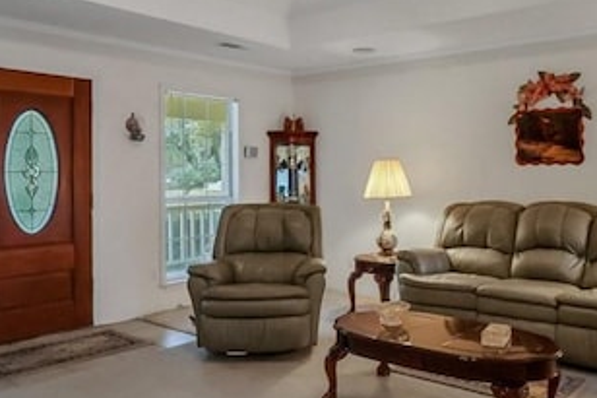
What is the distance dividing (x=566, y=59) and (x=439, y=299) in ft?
7.47

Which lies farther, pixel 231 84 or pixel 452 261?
pixel 231 84

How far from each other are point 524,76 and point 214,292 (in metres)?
3.15

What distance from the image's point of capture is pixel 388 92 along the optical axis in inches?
237

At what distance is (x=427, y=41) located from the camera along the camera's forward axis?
5.15 m

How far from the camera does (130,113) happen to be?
554cm

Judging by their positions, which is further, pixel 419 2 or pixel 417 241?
pixel 417 241

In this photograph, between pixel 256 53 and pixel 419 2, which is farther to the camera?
pixel 256 53

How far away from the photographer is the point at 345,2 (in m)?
5.02

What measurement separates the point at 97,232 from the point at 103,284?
0.45m

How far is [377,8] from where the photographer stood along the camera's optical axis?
4845mm

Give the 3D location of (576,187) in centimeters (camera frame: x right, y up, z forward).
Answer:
(231, 10, 474)

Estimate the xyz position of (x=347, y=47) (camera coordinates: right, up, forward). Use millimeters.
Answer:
(468, 1388, 5446)

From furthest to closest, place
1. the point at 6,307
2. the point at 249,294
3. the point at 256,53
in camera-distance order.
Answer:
the point at 256,53 → the point at 6,307 → the point at 249,294

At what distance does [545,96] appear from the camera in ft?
15.9

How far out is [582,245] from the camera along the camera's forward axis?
14.0 feet

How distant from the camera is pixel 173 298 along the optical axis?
19.4ft

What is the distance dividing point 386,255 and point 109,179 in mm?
2506

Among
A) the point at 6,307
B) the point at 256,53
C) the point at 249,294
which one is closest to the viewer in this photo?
the point at 249,294

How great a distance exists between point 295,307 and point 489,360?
1.73 meters

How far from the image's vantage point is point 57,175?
5.13 metres

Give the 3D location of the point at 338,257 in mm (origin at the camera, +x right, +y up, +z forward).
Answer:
(454, -628, 6534)

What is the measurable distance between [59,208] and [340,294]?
2797 mm
